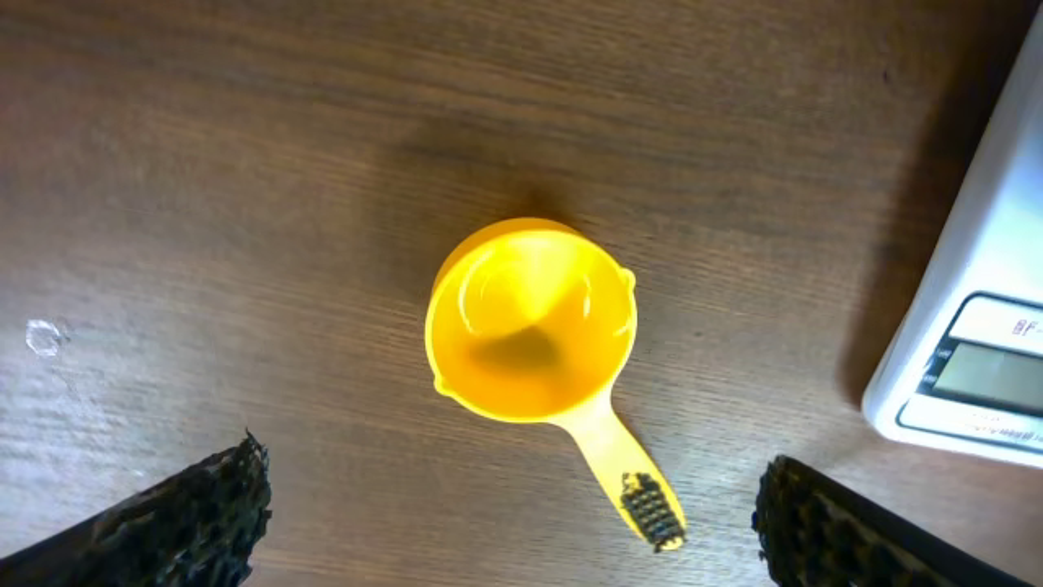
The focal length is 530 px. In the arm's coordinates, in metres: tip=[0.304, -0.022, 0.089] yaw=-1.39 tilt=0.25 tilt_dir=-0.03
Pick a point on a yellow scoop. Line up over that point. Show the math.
Yellow scoop: pixel (530, 328)
Spot straight below the gripper: (504, 329)
Gap right in the image: about 0.009 m
Gap up in the image: about 0.000 m
Image right, in the arm's axes = (cos(yaw), sin(yaw)) = (cos(-1.39), sin(-1.39)) = (0.180, -0.984)
Image up, in the arm's axes = (-sin(yaw), cos(yaw)) = (0.984, 0.180)
Move = gap right * image right + gap up * image up = 0.009 * (0.180, -0.984) + 0.000 * (0.984, 0.180) = (0.002, -0.009) m
New position = tip + move = (0.304, -0.022) + (0.002, -0.009) = (0.306, -0.031) m
Distance to move = sqrt(0.002^2 + (-0.009)^2) = 0.009 m
Lined up to begin with (within 0.02 m)? 0.009 < 0.02, so yes
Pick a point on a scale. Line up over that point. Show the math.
Scale: pixel (954, 393)
Spot straight below the gripper: (504, 329)
Gap right in the image: about 0.166 m
Gap up in the image: about -0.022 m
Image right, in the arm's axes = (cos(yaw), sin(yaw)) = (cos(-1.39), sin(-1.39)) = (0.180, -0.984)
Image up, in the arm's axes = (-sin(yaw), cos(yaw)) = (0.984, 0.180)
Move = gap right * image right + gap up * image up = 0.166 * (0.180, -0.984) + (-0.022) * (0.984, 0.180) = (0.008, -0.167) m
New position = tip + move = (0.304, -0.022) + (0.008, -0.167) = (0.312, -0.189) m
Distance to move = sqrt(0.008^2 + (-0.167)^2) = 0.167 m
Lined up to begin with (within 0.02 m)? 0.167 >= 0.02, so no
